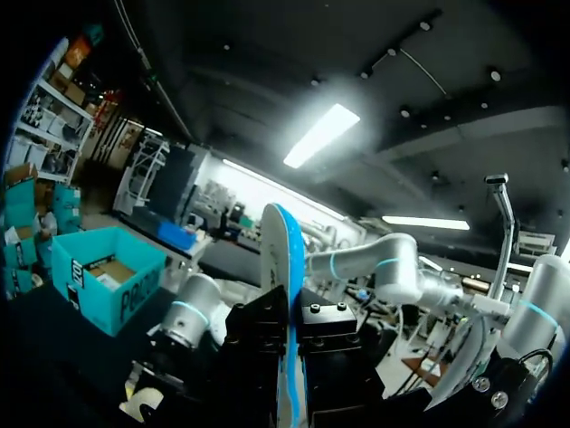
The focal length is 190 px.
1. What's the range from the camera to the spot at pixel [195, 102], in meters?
3.119 m.
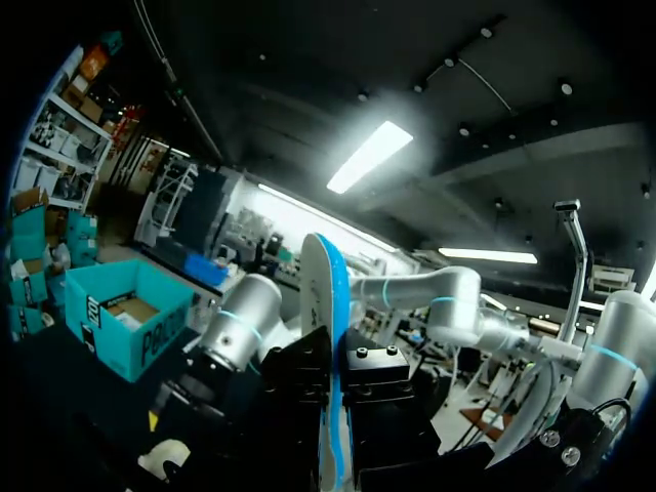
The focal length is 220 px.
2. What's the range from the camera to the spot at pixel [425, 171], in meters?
2.651 m.
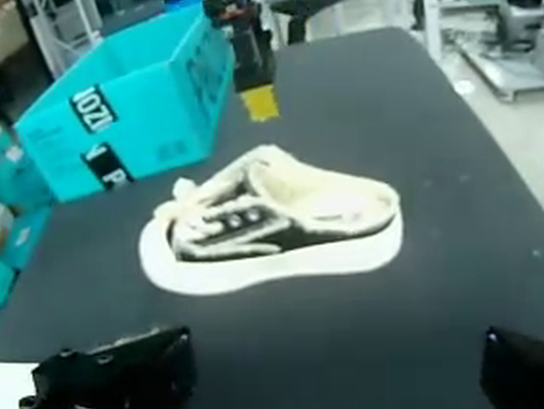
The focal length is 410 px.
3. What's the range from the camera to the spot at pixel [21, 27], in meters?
3.207 m.
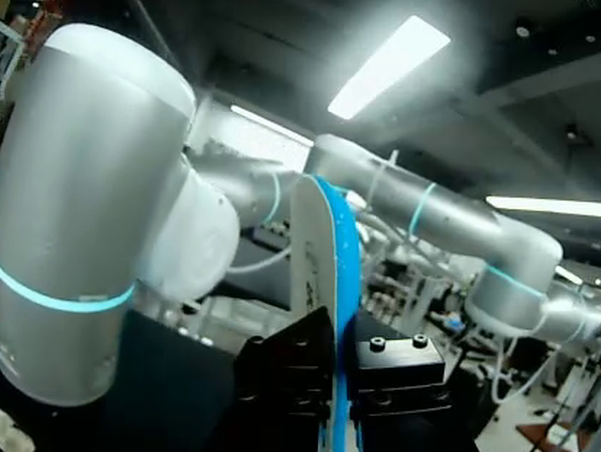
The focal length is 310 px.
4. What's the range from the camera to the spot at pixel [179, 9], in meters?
2.913 m.
